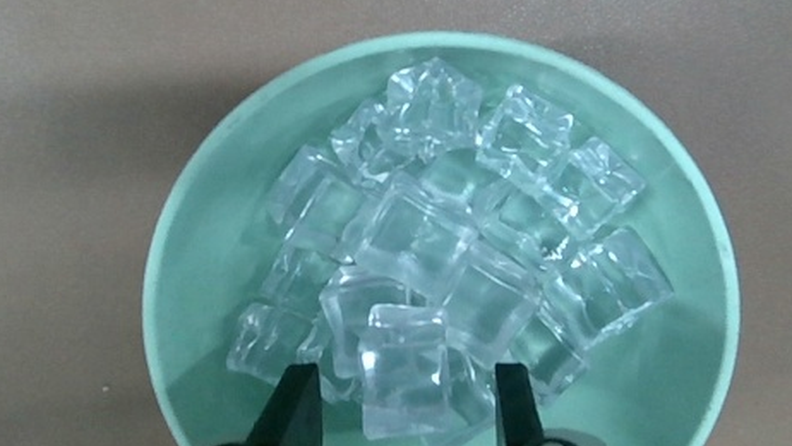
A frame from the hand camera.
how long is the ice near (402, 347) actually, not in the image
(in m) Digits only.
0.033
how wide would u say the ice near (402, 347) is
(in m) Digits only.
0.022
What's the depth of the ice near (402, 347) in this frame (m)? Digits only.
0.171
